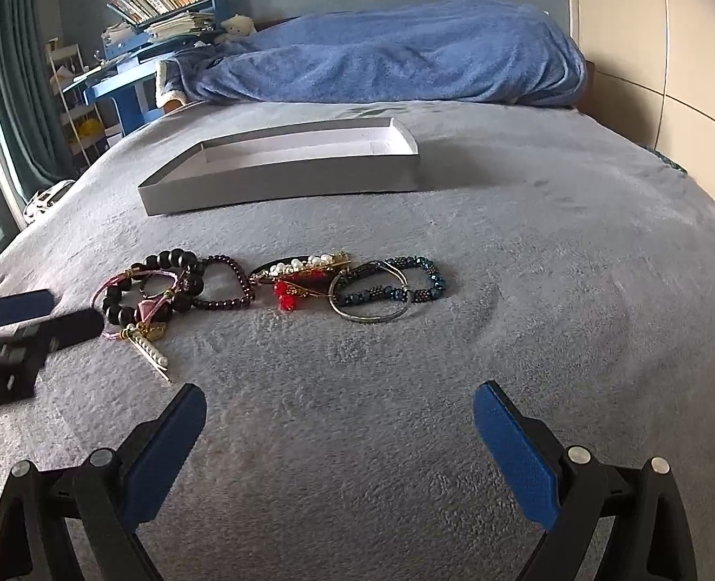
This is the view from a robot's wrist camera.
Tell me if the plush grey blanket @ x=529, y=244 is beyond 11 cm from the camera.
yes
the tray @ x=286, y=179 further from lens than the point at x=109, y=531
yes
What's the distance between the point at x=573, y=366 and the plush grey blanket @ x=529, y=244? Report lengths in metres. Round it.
0.12 m
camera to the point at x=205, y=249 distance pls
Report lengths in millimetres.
251 mm
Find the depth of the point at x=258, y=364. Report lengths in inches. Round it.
6 in
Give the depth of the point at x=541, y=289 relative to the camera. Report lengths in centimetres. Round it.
20 cm
